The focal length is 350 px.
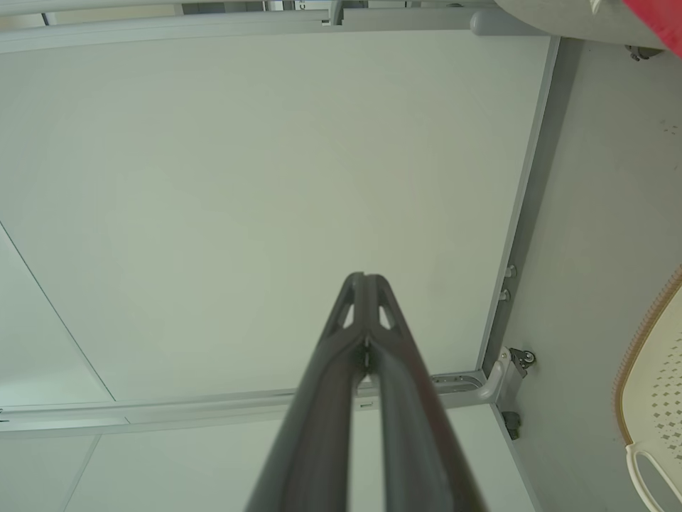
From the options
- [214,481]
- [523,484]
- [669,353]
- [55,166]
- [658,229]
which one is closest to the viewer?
[669,353]

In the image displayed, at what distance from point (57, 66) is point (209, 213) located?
1.220 ft

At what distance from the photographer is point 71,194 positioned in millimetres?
751

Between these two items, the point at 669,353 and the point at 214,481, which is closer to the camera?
the point at 669,353

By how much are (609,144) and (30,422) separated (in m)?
1.69

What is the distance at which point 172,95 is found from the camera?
2.165 ft

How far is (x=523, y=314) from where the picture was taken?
93.3 cm

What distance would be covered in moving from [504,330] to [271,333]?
2.289ft

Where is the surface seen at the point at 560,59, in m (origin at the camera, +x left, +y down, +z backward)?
(-0.447, -0.400, -0.676)

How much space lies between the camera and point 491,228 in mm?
832

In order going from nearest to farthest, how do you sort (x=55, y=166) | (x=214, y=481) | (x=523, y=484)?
(x=55, y=166), (x=523, y=484), (x=214, y=481)

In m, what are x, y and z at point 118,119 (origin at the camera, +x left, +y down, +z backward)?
(0.430, -0.265, -0.678)

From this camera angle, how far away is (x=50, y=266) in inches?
33.27

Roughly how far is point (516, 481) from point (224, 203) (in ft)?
3.12

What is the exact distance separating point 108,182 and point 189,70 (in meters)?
0.30

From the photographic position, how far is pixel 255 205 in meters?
0.78

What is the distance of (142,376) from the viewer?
1.06m

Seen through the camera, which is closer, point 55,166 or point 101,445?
point 55,166

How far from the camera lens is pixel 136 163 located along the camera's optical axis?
2.376 feet

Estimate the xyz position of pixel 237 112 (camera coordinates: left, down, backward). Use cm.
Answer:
(20.0, -27.8, -68.0)

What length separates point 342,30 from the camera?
0.61 m

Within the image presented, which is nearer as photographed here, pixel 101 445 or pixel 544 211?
pixel 544 211

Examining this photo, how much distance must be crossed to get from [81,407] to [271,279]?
809 mm
